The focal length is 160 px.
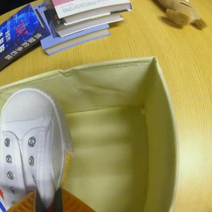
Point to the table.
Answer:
(206, 66)

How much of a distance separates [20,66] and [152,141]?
377 mm

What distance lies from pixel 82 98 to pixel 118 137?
0.11 meters

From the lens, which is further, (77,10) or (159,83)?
(77,10)

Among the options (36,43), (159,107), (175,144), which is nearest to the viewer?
(175,144)

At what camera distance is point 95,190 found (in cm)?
28.1

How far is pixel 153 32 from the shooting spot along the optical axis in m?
0.36

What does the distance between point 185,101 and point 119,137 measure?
0.523 ft

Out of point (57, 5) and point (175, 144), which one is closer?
point (175, 144)

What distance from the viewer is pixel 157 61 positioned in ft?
0.50

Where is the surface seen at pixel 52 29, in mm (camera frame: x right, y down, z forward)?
(-114, -224, 358)

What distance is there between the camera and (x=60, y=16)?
29.4 centimetres

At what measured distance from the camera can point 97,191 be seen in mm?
279

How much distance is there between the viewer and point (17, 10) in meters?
0.49

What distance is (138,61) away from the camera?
0.15 m

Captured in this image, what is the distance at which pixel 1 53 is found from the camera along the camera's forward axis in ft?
1.13

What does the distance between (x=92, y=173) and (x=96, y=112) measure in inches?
5.39

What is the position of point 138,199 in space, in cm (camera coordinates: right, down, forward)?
(7.8, 19.5, 26.4)
